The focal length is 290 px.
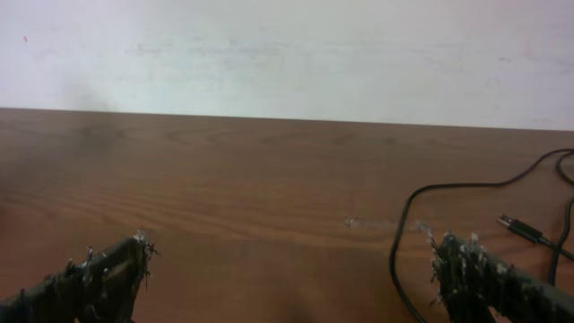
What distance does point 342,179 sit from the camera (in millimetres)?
430

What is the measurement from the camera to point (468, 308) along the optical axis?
0.252 feet

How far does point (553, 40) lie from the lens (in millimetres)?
480

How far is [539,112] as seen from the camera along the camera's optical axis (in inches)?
21.25

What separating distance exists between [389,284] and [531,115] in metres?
0.498

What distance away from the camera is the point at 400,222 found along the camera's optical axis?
34.8 cm

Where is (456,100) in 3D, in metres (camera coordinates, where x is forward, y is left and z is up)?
(0.555, -0.329, 0.113)

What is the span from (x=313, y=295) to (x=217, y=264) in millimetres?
105

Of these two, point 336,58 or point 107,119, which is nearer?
point 336,58

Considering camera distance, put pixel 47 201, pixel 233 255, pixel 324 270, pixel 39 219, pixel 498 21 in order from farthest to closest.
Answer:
pixel 498 21
pixel 47 201
pixel 39 219
pixel 233 255
pixel 324 270

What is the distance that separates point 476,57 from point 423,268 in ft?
1.365

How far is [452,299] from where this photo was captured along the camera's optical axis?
3.25 inches

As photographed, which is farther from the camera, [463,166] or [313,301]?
[463,166]

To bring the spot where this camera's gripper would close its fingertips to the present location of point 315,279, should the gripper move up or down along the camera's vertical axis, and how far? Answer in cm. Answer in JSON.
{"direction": "down", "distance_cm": 8.3}

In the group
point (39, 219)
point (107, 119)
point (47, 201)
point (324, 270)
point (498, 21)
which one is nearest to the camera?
point (324, 270)

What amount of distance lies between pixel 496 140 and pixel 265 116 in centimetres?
44.5

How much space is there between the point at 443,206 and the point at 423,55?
0.298 metres

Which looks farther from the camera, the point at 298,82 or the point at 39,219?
the point at 298,82

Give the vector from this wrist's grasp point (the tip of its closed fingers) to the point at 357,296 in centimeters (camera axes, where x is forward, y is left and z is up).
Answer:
(17.4, -6.8, -9.2)

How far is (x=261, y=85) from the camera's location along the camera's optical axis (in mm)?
606

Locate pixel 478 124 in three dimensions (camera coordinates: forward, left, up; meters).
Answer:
(0.570, -0.383, 0.071)

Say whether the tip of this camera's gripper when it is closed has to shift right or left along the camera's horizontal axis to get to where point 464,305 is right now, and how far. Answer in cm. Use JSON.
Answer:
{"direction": "right", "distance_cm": 4.9}

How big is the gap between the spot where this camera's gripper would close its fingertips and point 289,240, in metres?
0.243

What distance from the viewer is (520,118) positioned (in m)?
0.552

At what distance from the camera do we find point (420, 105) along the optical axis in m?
0.571

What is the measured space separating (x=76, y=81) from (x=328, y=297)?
0.738 metres

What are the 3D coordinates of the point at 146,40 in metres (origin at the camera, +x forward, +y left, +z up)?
(0.599, 0.285, 0.247)
